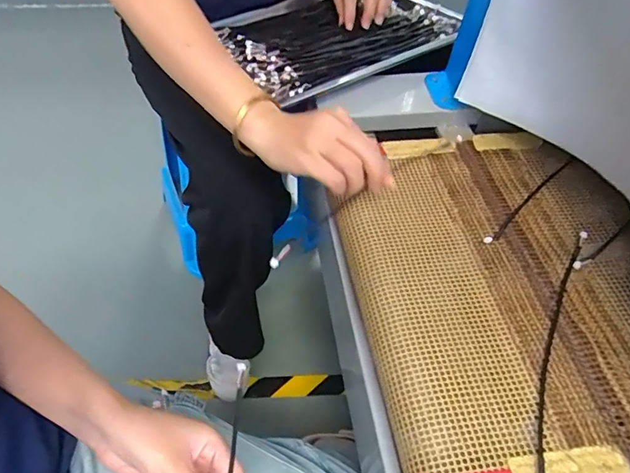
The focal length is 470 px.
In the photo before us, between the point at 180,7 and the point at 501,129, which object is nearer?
the point at 180,7

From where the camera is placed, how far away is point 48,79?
1.982m

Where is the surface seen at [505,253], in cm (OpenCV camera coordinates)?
(19.3, 1.7, 49.9)

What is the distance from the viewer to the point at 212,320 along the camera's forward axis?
85.5 cm

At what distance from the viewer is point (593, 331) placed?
1.483 ft

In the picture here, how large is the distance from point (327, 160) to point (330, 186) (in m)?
0.026

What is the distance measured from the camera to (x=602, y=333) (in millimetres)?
451

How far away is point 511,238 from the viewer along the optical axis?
511 millimetres

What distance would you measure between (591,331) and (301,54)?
1.617ft

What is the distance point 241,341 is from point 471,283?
0.483m

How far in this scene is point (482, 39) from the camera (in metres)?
0.576

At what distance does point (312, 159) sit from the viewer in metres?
0.443

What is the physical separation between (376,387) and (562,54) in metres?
0.363

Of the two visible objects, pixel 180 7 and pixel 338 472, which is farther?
pixel 338 472

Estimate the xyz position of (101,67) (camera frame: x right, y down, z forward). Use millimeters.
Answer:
(-910, -720, 1948)

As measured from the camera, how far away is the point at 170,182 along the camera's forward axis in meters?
1.130

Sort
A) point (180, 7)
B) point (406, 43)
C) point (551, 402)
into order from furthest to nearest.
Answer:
point (406, 43), point (180, 7), point (551, 402)

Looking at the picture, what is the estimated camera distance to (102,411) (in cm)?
32.2

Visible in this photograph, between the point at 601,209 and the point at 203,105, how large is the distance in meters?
0.445

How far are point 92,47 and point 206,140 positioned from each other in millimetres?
1640

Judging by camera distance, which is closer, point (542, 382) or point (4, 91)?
point (542, 382)

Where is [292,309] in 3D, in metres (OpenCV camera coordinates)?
(-0.055, 0.177, 1.136)

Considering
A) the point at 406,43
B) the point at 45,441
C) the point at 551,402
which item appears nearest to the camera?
the point at 45,441
